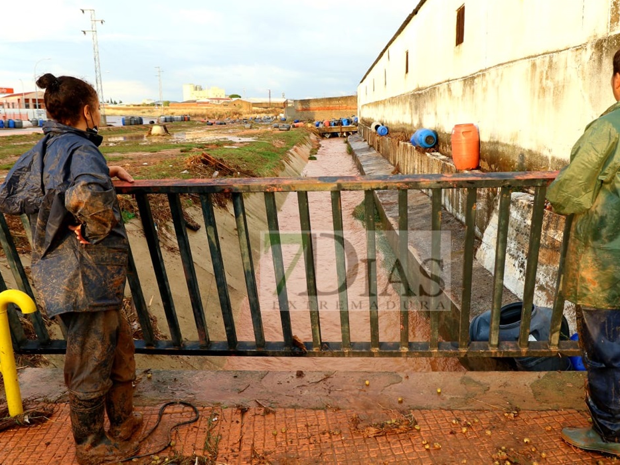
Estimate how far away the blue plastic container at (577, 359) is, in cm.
315.7
